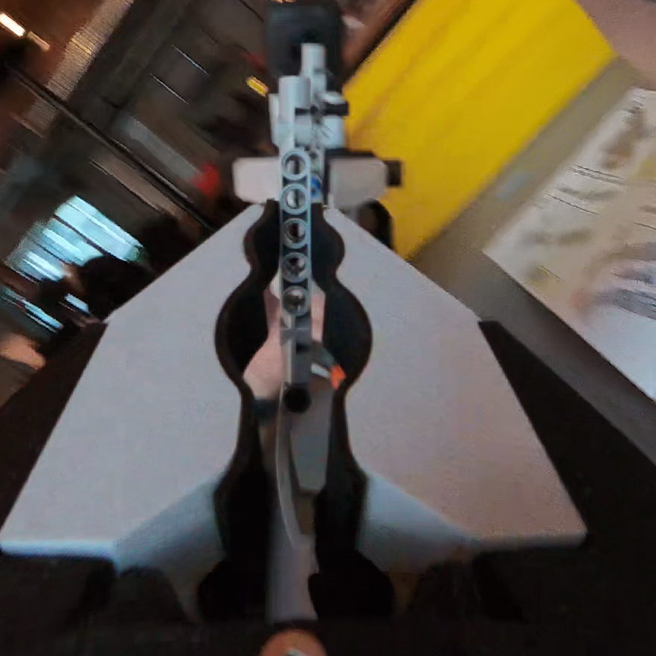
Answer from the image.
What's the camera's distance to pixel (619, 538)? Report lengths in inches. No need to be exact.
roughly 3 in

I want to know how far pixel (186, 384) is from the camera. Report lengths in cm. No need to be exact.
roughly 8 cm

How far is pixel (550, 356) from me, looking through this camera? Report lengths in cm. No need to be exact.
roughly 26 cm

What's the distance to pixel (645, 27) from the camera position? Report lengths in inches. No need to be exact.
roughly 15 in

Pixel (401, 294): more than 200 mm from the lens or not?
no

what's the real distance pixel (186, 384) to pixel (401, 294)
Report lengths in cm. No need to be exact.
roughly 4 cm

